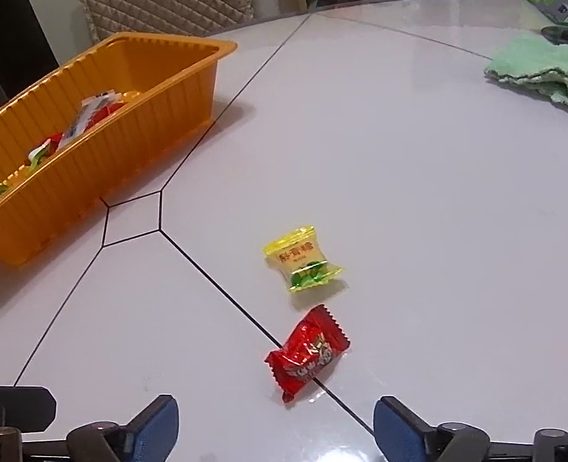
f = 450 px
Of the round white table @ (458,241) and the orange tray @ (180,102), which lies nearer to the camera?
The round white table.

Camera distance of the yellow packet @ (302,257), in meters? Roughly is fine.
Roughly 0.24 m.

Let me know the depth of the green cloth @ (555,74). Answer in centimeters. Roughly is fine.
Roughly 32 cm.

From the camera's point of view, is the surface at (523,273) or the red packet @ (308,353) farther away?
The surface at (523,273).

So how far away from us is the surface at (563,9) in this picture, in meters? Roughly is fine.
Roughly 0.41 m.

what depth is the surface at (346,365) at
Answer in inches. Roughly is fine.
Roughly 8 in.

